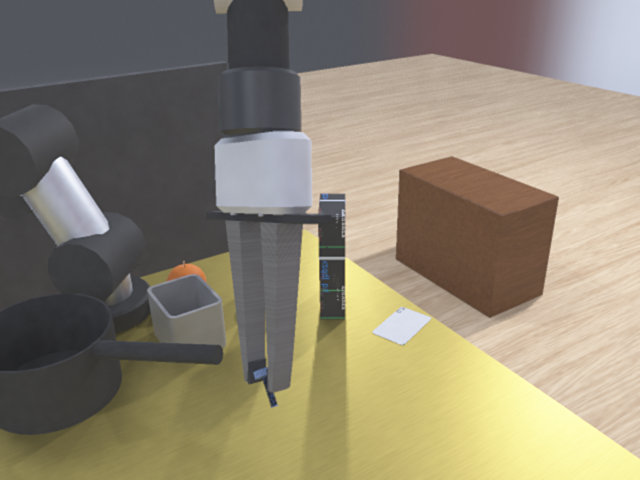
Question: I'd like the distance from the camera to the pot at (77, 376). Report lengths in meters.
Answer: Somewhere near 0.722 meters.

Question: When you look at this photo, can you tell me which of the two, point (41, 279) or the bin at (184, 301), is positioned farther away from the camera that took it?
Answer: I think point (41, 279).

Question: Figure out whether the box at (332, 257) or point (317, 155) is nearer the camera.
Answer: the box at (332, 257)

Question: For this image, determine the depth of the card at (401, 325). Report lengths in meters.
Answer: Its depth is about 0.918 meters.

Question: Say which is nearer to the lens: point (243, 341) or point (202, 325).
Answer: Point (243, 341) is closest.

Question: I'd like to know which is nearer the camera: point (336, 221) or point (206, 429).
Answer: Looks like point (206, 429).

